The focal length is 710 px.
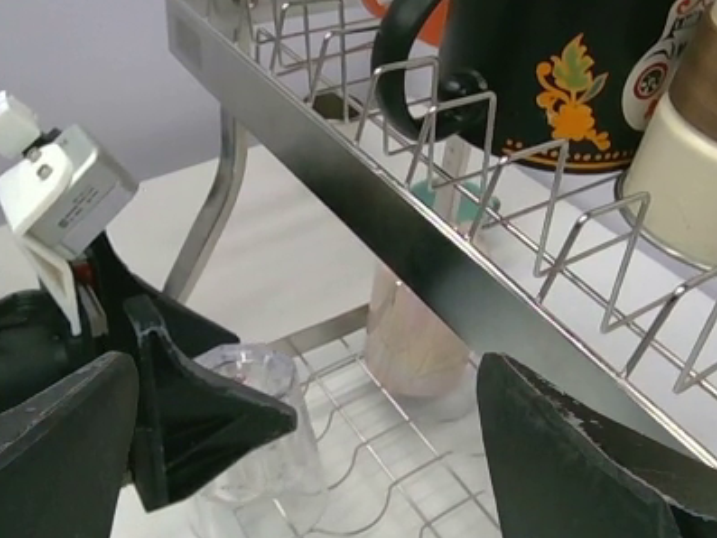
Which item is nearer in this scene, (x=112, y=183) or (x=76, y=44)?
(x=112, y=183)

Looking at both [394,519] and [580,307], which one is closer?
[394,519]

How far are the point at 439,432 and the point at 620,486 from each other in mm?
478

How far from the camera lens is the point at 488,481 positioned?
0.520m

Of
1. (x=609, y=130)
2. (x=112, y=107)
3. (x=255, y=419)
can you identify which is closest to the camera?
(x=609, y=130)

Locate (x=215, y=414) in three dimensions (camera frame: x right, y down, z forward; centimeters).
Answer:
(-6.5, 6.6, 31.8)

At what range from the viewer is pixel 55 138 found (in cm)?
26.8

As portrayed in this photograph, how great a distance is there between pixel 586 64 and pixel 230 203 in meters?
0.248

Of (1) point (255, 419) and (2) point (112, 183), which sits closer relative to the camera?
(2) point (112, 183)

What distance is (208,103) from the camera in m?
0.909

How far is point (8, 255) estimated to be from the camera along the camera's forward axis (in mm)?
712

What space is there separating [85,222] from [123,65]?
2.010 ft

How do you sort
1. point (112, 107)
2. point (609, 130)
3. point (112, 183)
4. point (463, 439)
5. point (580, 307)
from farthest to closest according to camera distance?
1. point (112, 107)
2. point (580, 307)
3. point (463, 439)
4. point (609, 130)
5. point (112, 183)

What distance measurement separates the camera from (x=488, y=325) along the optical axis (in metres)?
0.207

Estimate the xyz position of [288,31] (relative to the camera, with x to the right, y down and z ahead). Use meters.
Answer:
(-0.037, -0.122, 0.363)

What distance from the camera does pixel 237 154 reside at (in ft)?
1.398

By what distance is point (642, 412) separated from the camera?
0.170m

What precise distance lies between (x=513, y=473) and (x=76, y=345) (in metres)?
0.206

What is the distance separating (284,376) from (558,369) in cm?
23.0

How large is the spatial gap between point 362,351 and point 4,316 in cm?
35.9

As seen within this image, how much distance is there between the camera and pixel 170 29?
1.094 ft

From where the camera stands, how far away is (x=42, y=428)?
0.317ft

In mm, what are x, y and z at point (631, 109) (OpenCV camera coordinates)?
(105, -61, 276)
